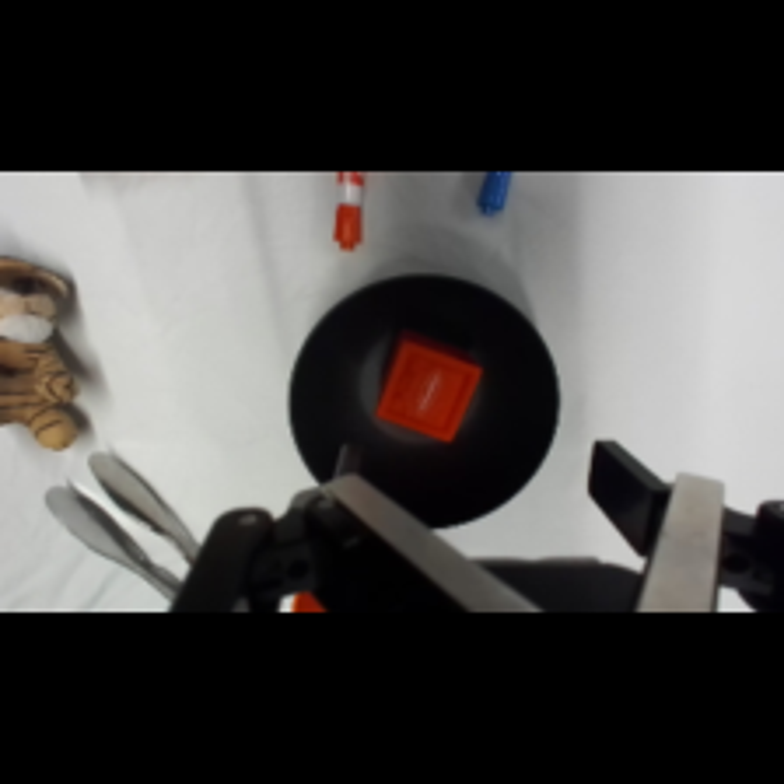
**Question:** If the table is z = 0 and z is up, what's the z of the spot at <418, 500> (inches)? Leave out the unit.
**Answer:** 1.6

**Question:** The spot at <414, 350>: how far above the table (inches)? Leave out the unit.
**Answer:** 1.8

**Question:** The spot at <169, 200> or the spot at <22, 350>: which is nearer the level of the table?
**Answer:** spot at <169, 200>

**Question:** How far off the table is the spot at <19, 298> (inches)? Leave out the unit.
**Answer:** 1.8

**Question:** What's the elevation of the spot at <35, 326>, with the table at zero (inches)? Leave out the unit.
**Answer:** 1.6

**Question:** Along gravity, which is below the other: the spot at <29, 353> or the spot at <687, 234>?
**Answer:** spot at <687, 234>

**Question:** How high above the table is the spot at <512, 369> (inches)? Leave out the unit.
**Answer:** 1.0

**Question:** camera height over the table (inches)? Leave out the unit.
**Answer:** 12.8

